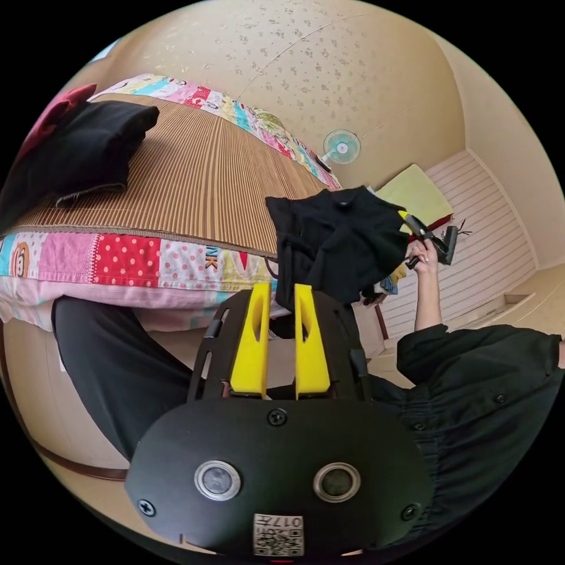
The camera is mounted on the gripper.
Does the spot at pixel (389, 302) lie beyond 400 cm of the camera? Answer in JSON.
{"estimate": false}
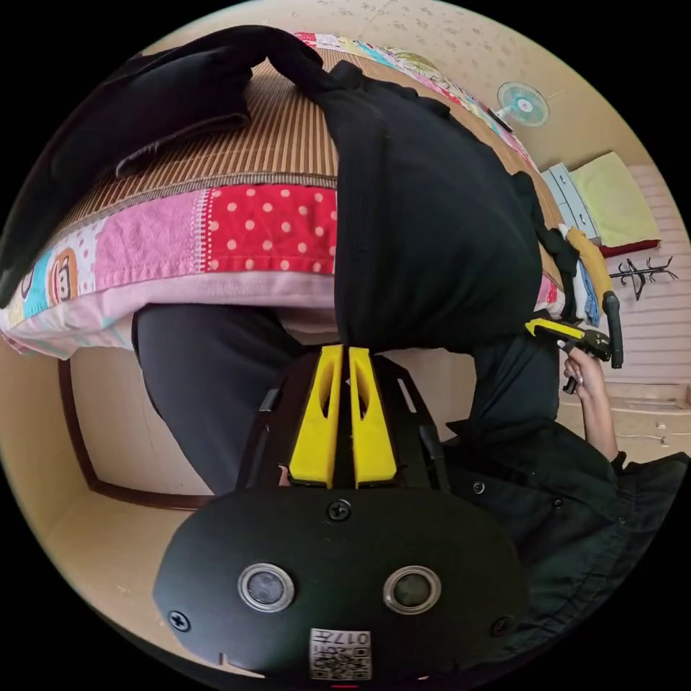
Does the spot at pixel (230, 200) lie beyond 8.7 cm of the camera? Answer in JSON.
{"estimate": true}
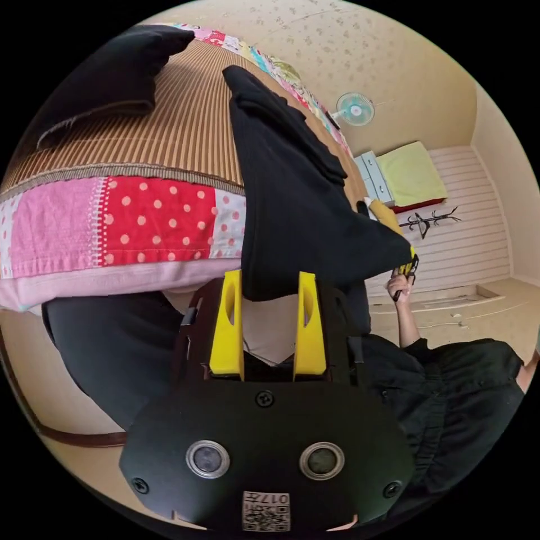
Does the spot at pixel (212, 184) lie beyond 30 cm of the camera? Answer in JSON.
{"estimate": false}
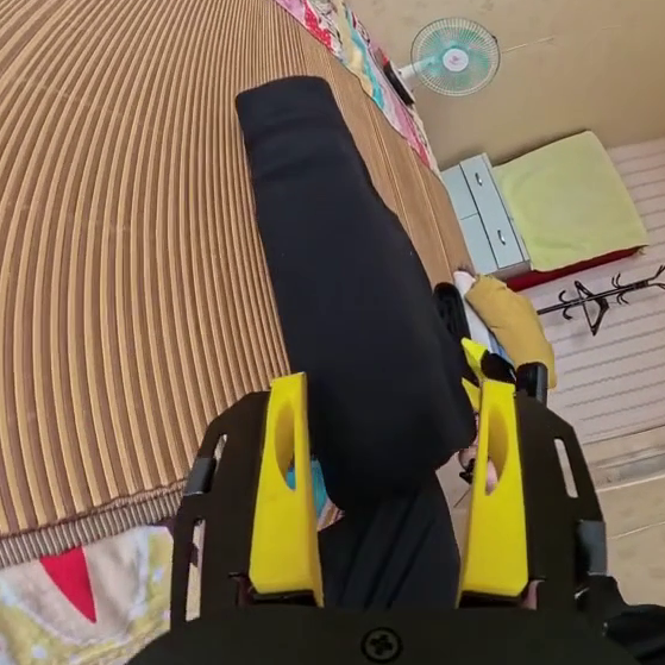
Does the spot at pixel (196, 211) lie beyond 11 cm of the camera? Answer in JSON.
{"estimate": true}
